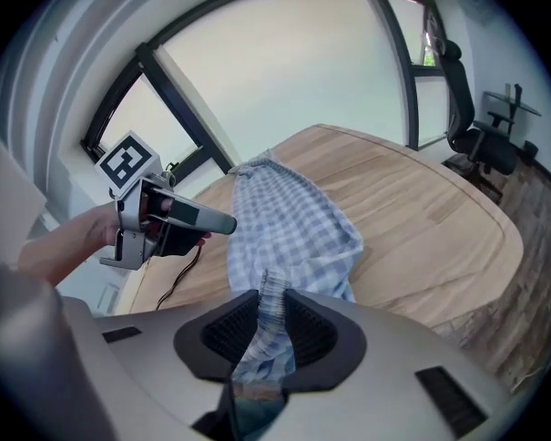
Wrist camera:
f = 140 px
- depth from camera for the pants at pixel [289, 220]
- 22.8 centimetres or so.
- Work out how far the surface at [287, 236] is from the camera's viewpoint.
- 20.5 centimetres.
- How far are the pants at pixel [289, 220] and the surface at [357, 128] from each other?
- That's roughly 121.2 centimetres.
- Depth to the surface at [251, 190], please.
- 36.0 centimetres.
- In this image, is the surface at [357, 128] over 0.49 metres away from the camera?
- Yes.
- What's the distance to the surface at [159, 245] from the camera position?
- Close to 16.0 centimetres.
